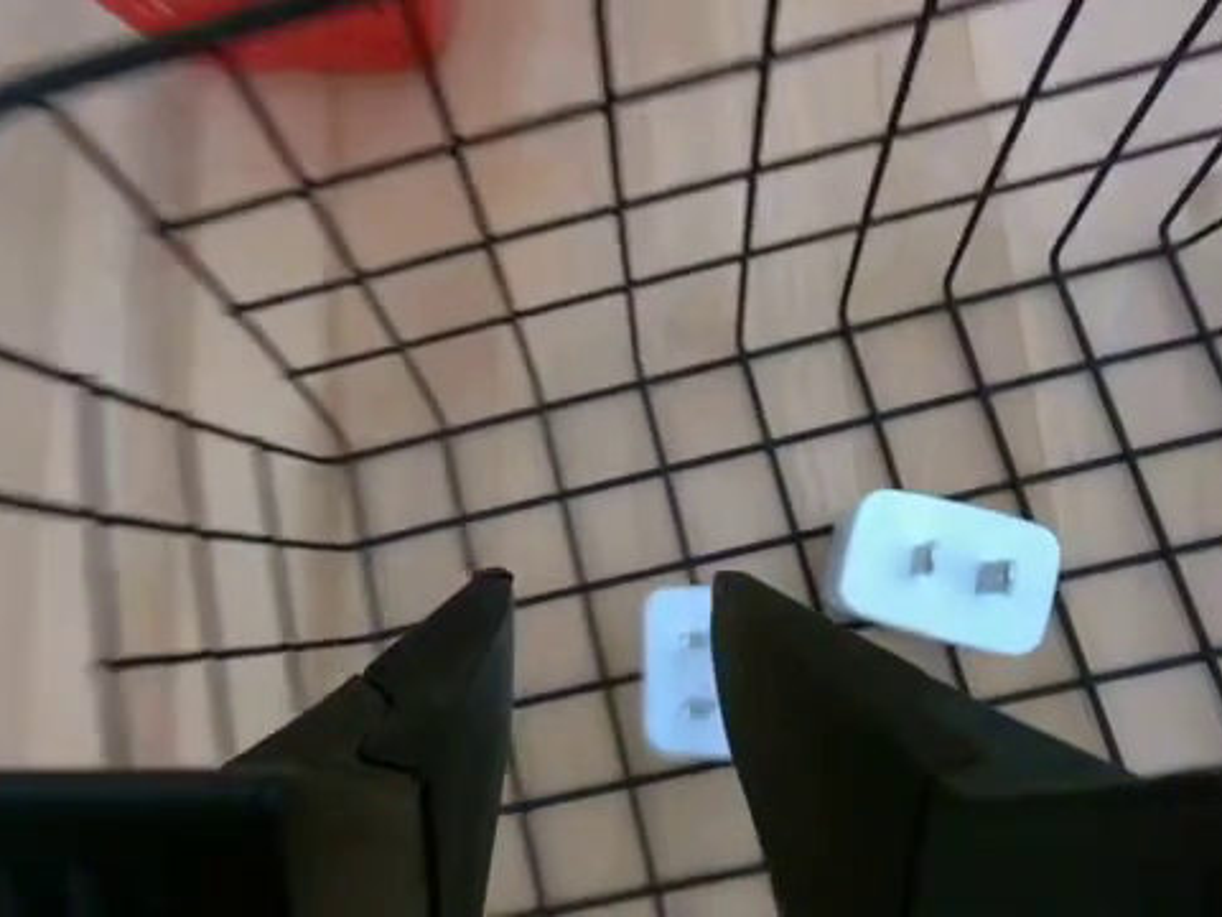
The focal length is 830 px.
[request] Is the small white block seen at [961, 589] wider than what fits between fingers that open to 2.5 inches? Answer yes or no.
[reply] no
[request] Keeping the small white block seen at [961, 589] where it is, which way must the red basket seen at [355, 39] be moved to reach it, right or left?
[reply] right
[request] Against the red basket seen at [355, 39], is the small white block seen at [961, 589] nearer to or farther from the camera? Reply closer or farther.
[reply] closer
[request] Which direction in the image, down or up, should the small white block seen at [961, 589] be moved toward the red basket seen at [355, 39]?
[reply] up
